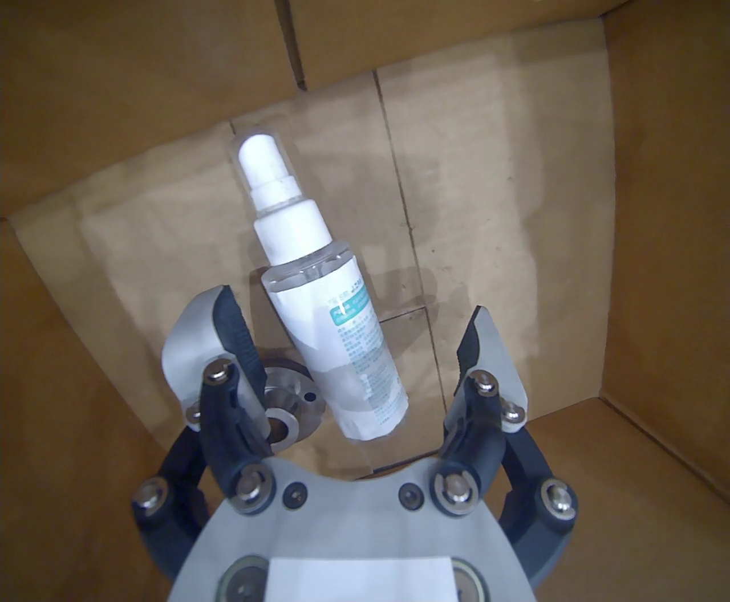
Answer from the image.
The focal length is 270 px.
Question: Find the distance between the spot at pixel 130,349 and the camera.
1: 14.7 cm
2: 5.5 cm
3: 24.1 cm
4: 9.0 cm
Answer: 1

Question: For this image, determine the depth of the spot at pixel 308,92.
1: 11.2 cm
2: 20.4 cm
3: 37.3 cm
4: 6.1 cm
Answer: 1

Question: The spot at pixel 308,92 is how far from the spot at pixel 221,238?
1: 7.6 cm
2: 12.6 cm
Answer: 1

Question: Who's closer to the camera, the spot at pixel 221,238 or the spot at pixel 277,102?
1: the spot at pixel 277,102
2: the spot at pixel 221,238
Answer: 1

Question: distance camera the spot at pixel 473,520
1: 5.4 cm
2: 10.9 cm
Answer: 1

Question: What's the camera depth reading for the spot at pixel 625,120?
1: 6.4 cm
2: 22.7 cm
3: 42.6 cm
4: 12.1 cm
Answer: 4

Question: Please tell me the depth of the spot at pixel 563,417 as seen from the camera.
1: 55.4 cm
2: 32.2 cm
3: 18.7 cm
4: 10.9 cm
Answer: 3

